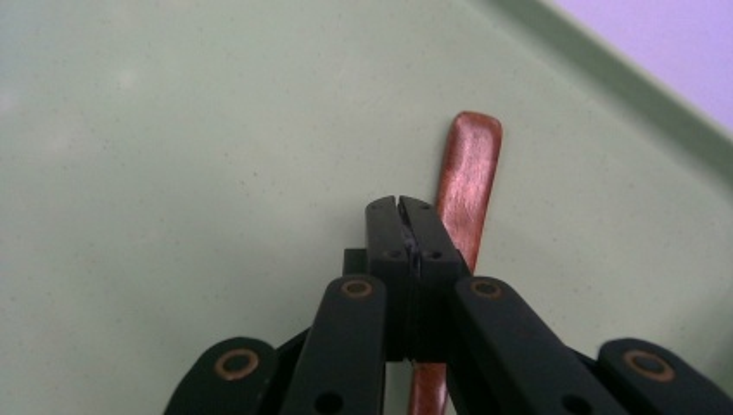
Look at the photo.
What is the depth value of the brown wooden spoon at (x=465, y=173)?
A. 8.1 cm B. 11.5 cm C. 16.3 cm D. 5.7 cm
B
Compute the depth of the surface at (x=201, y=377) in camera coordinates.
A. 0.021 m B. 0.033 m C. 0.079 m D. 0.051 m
D
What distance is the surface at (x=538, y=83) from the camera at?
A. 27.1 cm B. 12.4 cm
B
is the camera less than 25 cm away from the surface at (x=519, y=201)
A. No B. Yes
B
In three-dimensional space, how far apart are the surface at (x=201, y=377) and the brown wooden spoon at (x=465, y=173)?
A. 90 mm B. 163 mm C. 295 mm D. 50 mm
A
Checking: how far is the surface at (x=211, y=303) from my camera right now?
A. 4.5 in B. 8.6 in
A
